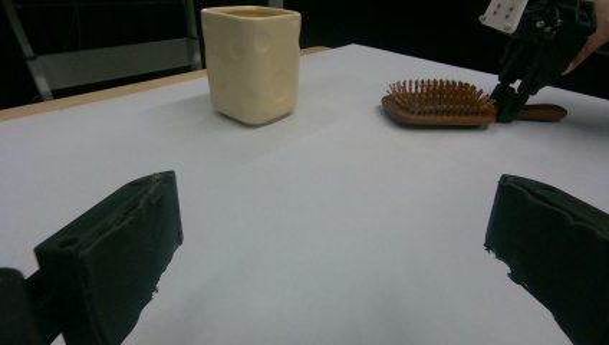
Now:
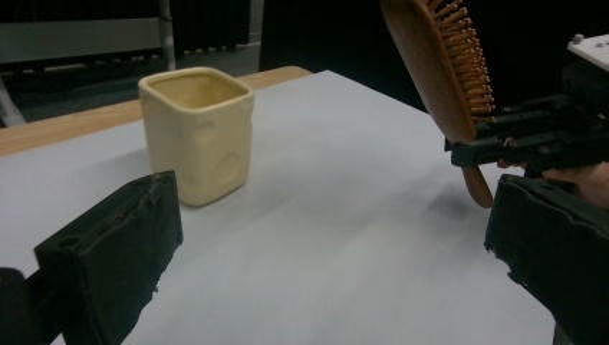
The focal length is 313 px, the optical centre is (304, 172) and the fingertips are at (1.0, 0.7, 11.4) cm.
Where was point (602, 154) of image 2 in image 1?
out of view
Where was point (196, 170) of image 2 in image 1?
[254, 81]
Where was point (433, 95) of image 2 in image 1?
out of view
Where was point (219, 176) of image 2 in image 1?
[273, 92]
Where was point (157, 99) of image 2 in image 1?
[216, 16]
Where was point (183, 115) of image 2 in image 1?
[242, 23]
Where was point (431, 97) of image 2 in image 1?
out of view
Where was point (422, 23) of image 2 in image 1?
out of view
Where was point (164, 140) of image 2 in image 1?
[223, 59]
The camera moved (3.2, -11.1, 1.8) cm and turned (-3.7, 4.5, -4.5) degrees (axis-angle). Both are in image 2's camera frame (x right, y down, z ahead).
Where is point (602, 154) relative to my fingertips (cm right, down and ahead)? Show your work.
Same point in image 1: out of view, so can't triangulate
Estimated depth: about 24.7 cm
Right of the camera: about 23.8 cm
Down from the camera: about -1.5 cm
Offset = (right, down, depth) - fingertips = (23.8, -1.5, 24.7) - (1.0, 0.7, 11.4) = (22.8, -2.2, 13.3) cm
Is that point where the fingertips would close? no
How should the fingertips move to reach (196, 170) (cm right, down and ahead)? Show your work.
Same point in image 1: (254, 81)
Lens distortion: small
Corrected for the turn = (254, 81) rotated by (3.7, -4.5, 4.5) degrees = (235, 52)
Disparity in y = 52 - 170 = -118 px
Pixels from centre = 52 - 172 = -120 px
Depth = (focal length * move down - pixels from centre * move ahead) / disparity = (313 * (-11.1) - (-120) * 1.8) / (-118) = (-3474.3 - (-216)) / (-118) = -3258.3 / (-118) = 27.6 cm
Right of the camera = (x - centre x) * depth / focal length = (196 - 304) * 27.6 / 313 = -9.5 cm
Down from the camera = (y - centre y) * depth / focal length = (170 - 172) * 27.6 / 313 = -0.2 cm
Offset = (right, down, depth) - fingertips = (-9.5, -0.2, 27.6) - (1.0, 0.7, 11.4) = (-10.5, -0.9, 16.2) cm
Is that point where the fingertips would close? no
